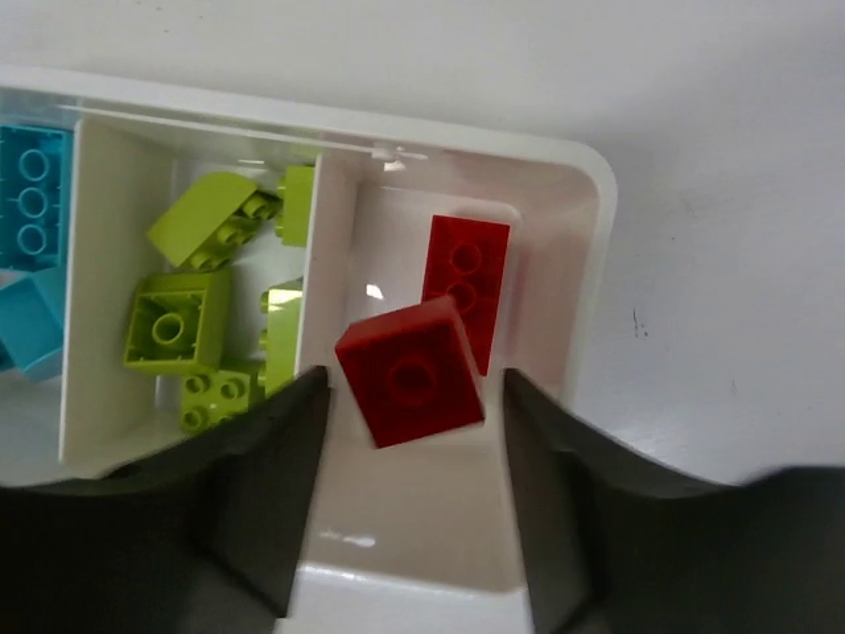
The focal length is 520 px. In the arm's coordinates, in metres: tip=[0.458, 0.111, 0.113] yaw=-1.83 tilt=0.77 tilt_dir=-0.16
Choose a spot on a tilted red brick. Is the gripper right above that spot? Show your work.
Tilted red brick: pixel (409, 370)
Going straight down, the gripper lands at: (414, 379)
Error right in the image ~ -0.001 m
Error up in the image ~ 0.004 m
Image right, in the arm's axes = (cos(yaw), sin(yaw)) = (cos(-1.83), sin(-1.83)) = (-0.256, -0.967)
Image up, in the arm's axes = (-sin(yaw), cos(yaw)) = (0.967, -0.256)
Move = error right * image right + error up * image up = -0.001 * (-0.256, -0.967) + 0.004 * (0.967, -0.256) = (0.004, 0.000) m
Goal = tip + move = (0.458, 0.111) + (0.004, 0.000) = (0.462, 0.111) m
Distance to move = sqrt(0.004**2 + 0.000**2) = 0.004 m
Lined up (within 0.02 m)? 0.004 < 0.02, so yes
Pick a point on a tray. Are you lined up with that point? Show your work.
Tray: pixel (601, 238)
Going straight down, the gripper lands at: (414, 379)
Error right in the image ~ 0.051 m
Error up in the image ~ 0.041 m
Image right, in the arm's axes = (cos(yaw), sin(yaw)) = (cos(-1.83), sin(-1.83)) = (-0.256, -0.967)
Image up, in the arm's axes = (-sin(yaw), cos(yaw)) = (0.967, -0.256)
Move = error right * image right + error up * image up = 0.051 * (-0.256, -0.967) + 0.041 * (0.967, -0.256) = (0.027, -0.060) m
Goal = tip + move = (0.458, 0.111) + (0.027, -0.060) = (0.485, 0.051) m
Distance to move = sqrt(0.027**2 + (-0.060)**2) = 0.066 m
Lined up (within 0.02 m)? 0.066 >= 0.02, so no
